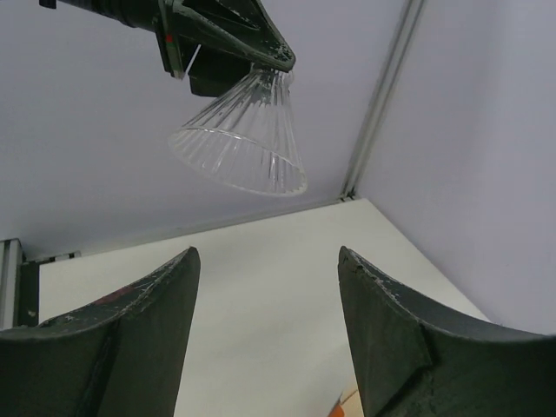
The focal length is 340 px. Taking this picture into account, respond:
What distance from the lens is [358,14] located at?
61.5 centimetres

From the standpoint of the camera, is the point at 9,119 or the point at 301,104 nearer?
the point at 9,119

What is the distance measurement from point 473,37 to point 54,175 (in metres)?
0.735

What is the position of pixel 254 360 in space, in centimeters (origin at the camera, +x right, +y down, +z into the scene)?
(-3.3, 21.7, 49.2)

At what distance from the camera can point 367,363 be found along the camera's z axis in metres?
0.105

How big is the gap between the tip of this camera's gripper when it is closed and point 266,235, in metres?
0.552

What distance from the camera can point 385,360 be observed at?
0.295 ft

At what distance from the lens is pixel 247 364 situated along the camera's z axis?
486mm

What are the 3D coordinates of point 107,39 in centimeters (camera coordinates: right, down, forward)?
(-23.7, -23.9, 46.9)

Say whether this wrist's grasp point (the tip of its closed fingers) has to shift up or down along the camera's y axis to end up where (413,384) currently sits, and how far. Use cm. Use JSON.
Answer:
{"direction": "down", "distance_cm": 1.7}

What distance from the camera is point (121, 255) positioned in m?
0.598

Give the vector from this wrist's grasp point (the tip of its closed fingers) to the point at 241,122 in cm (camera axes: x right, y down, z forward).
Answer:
(-1.9, -7.5, 6.1)

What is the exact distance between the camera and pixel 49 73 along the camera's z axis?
1.519 feet

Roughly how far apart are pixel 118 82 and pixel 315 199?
21.27 inches

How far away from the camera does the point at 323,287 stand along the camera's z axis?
24.41 inches

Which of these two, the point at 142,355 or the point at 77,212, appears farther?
the point at 77,212

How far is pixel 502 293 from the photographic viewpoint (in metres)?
0.601

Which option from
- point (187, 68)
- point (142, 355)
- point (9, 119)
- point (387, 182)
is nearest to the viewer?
point (142, 355)

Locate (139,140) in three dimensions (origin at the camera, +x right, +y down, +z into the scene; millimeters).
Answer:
(-237, -122, 580)

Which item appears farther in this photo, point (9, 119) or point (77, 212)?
point (77, 212)

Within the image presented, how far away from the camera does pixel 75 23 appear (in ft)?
1.449

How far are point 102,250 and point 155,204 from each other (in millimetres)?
130

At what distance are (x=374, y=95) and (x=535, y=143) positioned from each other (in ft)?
1.099

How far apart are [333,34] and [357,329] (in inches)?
24.60

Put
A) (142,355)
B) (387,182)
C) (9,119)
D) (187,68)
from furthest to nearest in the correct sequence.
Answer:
1. (387,182)
2. (9,119)
3. (187,68)
4. (142,355)

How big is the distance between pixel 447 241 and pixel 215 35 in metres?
0.628

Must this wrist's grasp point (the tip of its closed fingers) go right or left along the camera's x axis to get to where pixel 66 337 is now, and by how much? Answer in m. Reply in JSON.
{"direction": "left", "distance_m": 0.032}
